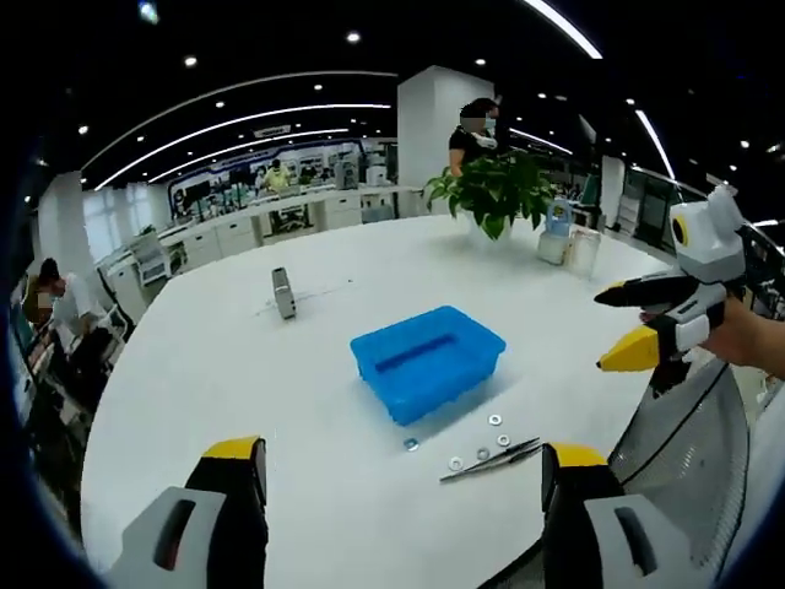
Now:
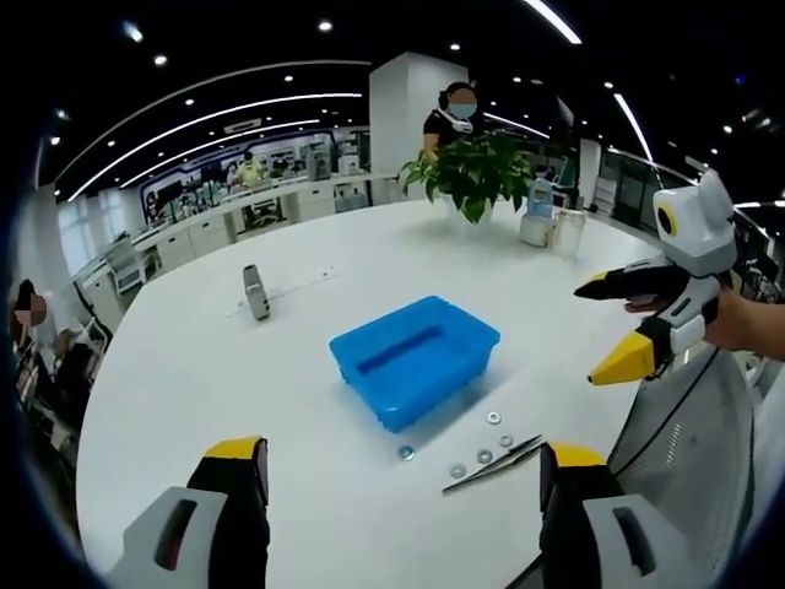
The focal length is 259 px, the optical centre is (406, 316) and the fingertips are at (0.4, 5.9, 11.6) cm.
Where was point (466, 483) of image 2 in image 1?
[462, 475]
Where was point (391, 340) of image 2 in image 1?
[408, 343]
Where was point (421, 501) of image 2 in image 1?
[422, 489]
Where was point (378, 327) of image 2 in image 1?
[395, 330]
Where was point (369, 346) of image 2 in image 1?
[387, 348]
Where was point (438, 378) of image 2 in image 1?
[445, 380]
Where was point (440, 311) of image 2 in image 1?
[454, 320]
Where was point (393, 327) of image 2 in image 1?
[409, 331]
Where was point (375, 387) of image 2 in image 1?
[389, 385]
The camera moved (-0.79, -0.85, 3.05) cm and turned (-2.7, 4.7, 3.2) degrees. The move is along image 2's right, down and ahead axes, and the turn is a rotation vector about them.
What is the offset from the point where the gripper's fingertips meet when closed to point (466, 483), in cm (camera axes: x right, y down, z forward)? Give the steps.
Match in image 1: (462, 475)
Lens distortion: too large to triangulate
Depth by eye ≈ 20.2 cm
Right of the camera ≈ 5.6 cm
Down from the camera ≈ 15.6 cm
From the fingertips = (right, down, depth) - fingertips = (5.6, 15.6, 20.2) - (0.4, 5.9, 11.6) = (5.2, 9.7, 8.6) cm
Between the fingers? no
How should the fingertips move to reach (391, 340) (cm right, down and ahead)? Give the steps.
Match in image 1: (408, 343)
Lens distortion: small
Corrected for the turn = (408, 343) rotated by (2.7, -4.7, -3.2) degrees = (388, 331)
Shift in y = 331 - 340 = -9 px, too small to triangulate
Depth by eye ≈ 34.3 cm
Right of the camera = (x - centre x) × depth / focal length = (391 - 406) × 34.3 / 259 = -2.0 cm
Down from the camera = (y - centre y) × depth / focal length = (340 - 316) × 34.3 / 259 = 3.2 cm
From the fingertips = (right, down, depth) - fingertips = (-2.0, 3.2, 34.3) - (0.4, 5.9, 11.6) = (-2.4, -2.7, 22.7) cm
Between the fingers? no
